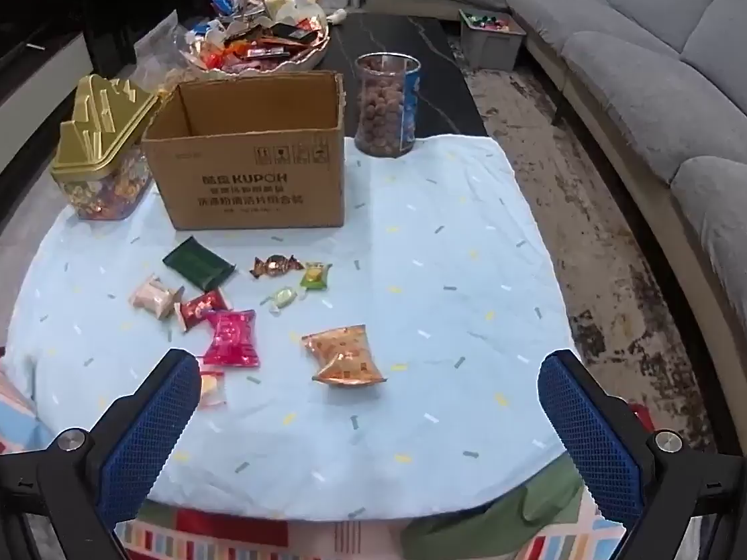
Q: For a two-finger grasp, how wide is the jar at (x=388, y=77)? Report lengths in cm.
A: 8.5
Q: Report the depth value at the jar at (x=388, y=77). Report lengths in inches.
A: 21.6
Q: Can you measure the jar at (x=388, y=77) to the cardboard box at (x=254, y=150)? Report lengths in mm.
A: 228
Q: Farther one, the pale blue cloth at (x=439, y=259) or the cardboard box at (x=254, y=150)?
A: pale blue cloth
